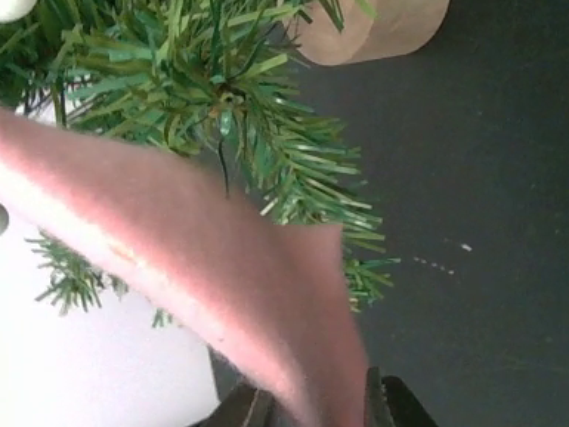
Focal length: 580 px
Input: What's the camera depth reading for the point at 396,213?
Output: Approx. 34.7 cm
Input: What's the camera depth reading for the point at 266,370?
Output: Approx. 8.7 cm
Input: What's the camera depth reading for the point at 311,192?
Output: Approx. 23.5 cm
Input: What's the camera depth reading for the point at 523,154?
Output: Approx. 26.2 cm
